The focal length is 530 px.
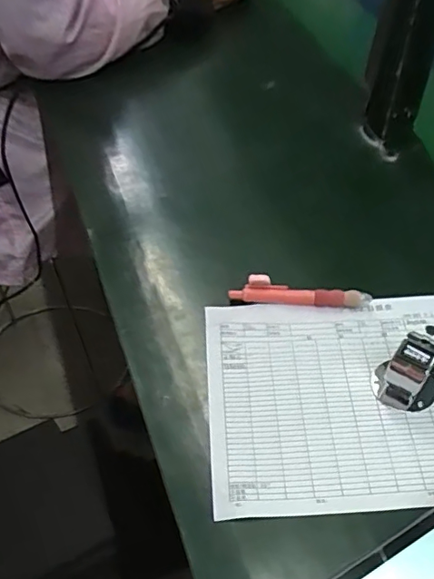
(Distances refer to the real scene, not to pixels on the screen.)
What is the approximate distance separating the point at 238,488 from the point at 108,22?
66.7cm

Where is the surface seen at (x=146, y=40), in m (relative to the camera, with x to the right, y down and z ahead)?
(-0.091, -0.319, 0.877)

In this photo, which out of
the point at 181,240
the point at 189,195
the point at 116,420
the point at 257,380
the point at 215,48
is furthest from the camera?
the point at 116,420

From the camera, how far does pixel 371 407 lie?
1.346 ft

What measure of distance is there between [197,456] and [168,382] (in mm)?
74

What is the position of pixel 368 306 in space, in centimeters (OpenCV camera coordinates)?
(13.9, 2.1, 48.7)

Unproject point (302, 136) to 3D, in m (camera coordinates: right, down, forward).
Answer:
(0.102, -0.159, 0.674)

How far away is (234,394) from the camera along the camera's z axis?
0.423 m

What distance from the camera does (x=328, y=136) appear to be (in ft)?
2.219

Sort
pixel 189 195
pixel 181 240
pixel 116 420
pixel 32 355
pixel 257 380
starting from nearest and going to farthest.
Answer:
pixel 257 380 → pixel 181 240 → pixel 189 195 → pixel 116 420 → pixel 32 355

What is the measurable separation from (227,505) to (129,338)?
0.617 ft

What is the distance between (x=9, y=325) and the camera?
5.122 feet

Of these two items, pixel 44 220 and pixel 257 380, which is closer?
pixel 257 380

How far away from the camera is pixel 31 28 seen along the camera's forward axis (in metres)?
0.794

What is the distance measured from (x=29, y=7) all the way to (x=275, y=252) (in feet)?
1.498

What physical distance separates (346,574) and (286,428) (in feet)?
0.442

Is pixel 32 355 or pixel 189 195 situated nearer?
pixel 189 195

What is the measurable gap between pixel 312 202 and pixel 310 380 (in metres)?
0.234

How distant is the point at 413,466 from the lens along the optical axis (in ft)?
1.199

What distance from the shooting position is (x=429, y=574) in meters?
0.275

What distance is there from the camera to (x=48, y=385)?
139.1cm

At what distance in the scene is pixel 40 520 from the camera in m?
0.924
